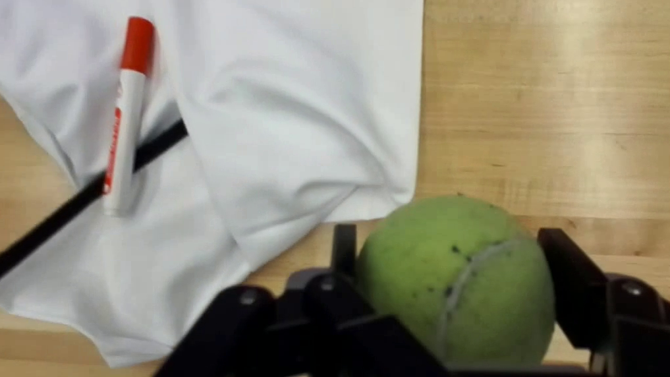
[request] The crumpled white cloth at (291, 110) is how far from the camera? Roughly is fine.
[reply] approximately 323 mm
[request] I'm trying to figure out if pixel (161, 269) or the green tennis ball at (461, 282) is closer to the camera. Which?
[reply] the green tennis ball at (461, 282)
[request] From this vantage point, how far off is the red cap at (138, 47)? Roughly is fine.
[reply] approximately 344 mm
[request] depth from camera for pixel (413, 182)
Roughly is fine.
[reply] approximately 314 mm
